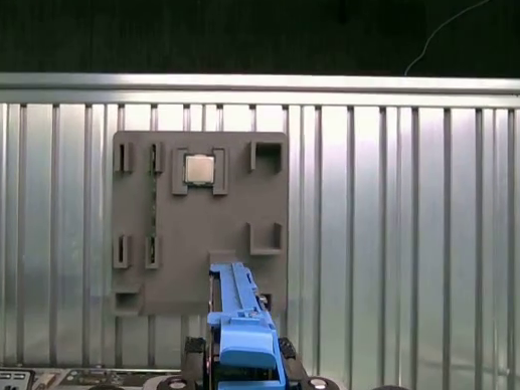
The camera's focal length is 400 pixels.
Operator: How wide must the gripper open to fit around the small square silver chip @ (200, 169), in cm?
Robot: Approximately 3.3 cm.
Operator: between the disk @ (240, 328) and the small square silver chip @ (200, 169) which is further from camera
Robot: The small square silver chip.
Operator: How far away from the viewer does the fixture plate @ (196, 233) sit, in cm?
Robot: Approximately 46.8 cm.
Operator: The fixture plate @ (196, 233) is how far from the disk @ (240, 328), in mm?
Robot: Approximately 338 mm.
